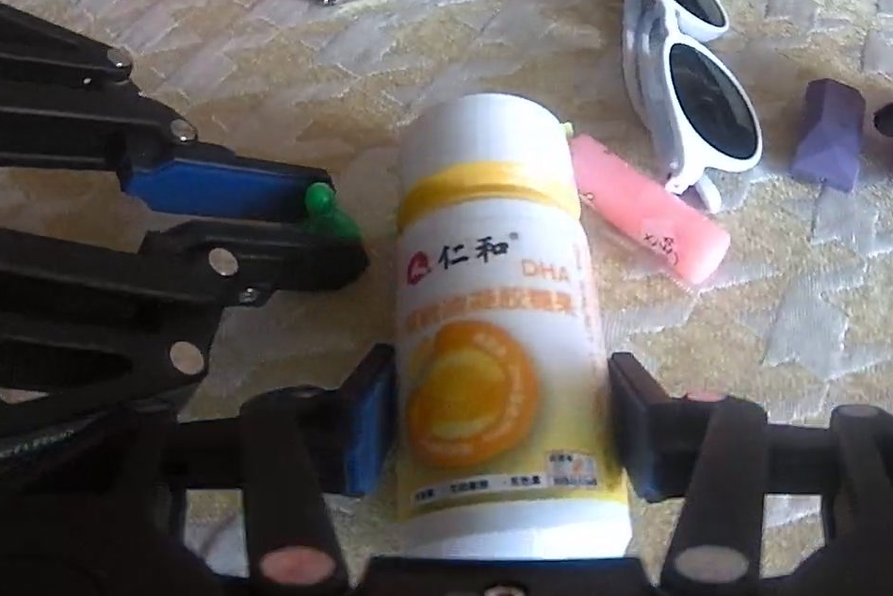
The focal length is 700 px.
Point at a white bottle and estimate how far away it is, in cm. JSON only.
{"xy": [509, 470], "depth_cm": 10.3}
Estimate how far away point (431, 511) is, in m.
0.104
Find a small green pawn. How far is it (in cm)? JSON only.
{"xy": [325, 218], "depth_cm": 17.0}
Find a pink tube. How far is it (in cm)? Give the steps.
Location: (655, 218)
Edge pixels: (622, 232), (658, 185)
Span in the image = sqrt((658 - 622)^2 + (232 - 185)^2) = 59 px
Real span ≈ 1.6 cm
Depth = focal length * real span / span in the image = 700 * 1.6 / 59 = 19.0 cm
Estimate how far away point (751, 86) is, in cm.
23.3
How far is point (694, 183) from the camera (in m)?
0.199
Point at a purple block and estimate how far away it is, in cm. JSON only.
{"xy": [828, 155], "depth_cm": 19.9}
